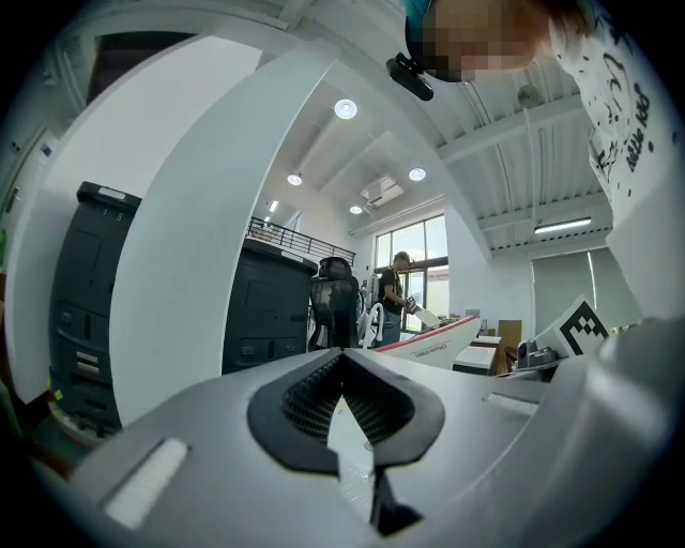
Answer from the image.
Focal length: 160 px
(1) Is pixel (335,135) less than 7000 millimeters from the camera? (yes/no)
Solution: yes
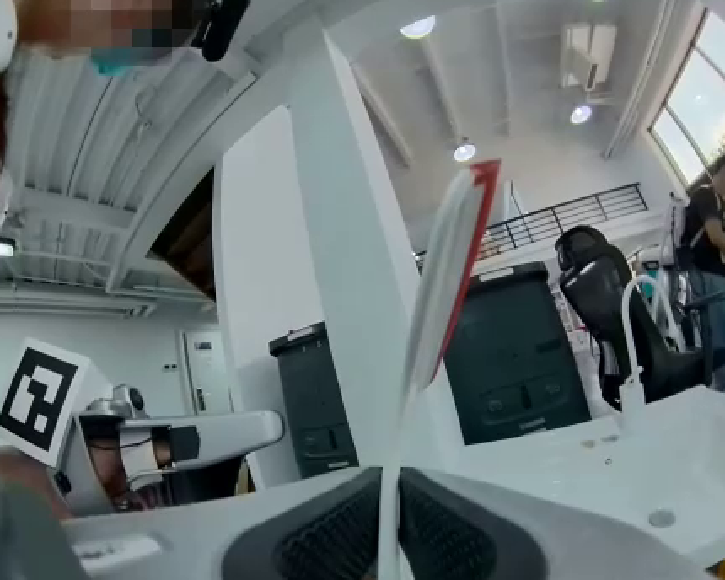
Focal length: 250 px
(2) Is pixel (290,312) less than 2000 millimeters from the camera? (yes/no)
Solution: yes
